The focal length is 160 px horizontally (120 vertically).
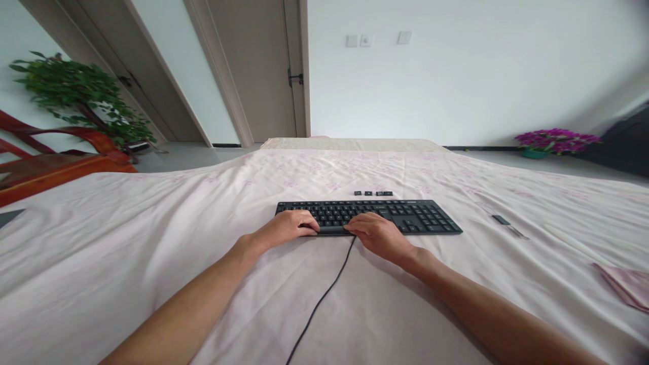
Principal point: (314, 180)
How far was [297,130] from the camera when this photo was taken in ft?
6.721

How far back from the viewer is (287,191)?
0.511 meters

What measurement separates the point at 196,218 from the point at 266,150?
1.728 feet

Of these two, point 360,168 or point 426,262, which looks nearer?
point 426,262

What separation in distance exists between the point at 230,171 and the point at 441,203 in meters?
0.743

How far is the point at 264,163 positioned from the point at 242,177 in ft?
0.469

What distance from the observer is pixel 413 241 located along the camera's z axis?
1.151 ft

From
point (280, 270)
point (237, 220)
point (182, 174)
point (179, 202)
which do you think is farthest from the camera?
point (182, 174)

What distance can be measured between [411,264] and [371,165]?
0.501 m

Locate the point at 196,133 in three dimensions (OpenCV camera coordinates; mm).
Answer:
(-1464, -771, 1969)

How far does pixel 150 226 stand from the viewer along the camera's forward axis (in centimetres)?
39.3

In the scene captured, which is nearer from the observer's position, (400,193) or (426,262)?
(426,262)

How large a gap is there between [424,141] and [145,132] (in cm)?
276.0

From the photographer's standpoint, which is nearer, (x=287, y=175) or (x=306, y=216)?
(x=306, y=216)

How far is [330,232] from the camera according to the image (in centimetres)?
36.4

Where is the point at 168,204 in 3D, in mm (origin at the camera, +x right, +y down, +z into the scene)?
(-426, 94, 463)

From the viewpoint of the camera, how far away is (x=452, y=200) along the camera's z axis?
471 mm

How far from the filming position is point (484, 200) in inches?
18.55

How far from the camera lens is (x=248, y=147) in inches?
83.51

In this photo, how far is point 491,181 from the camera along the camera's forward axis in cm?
55.4

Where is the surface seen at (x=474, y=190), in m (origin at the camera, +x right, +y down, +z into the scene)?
(0.519, 0.045, 0.510)

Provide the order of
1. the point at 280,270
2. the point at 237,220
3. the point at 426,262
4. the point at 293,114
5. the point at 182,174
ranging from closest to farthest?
the point at 426,262 → the point at 280,270 → the point at 237,220 → the point at 182,174 → the point at 293,114

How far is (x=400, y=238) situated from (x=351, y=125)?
74.87 inches
